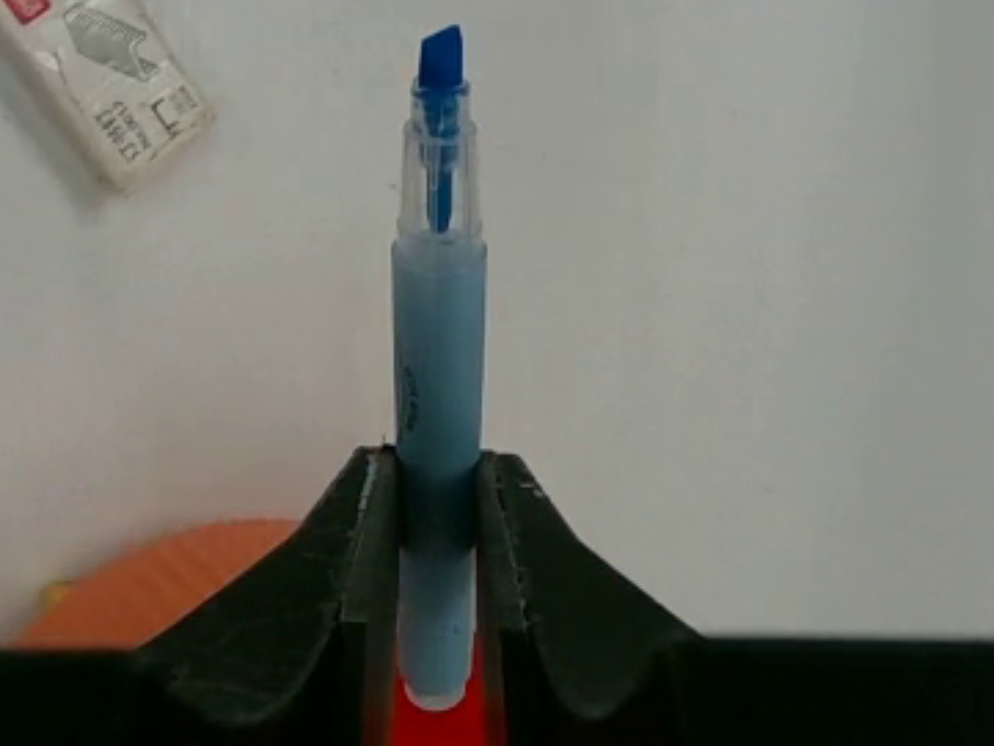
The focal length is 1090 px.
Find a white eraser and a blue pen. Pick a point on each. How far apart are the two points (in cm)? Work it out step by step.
White eraser: at (61, 4), depth: about 23.3 cm
Blue pen: at (439, 251), depth: about 11.9 cm
Gap in the image plane: about 10.1 cm
Depth gap = 23.3 - 11.9 = 11.4 cm
Straight-line distance = sqrt(gap in the image plane^2 + depth gap^2) = sqrt(10.1^2 + 11.4^2) = 15.2 cm
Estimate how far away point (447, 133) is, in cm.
11.3
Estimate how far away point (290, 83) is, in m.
0.283
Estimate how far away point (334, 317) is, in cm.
30.3
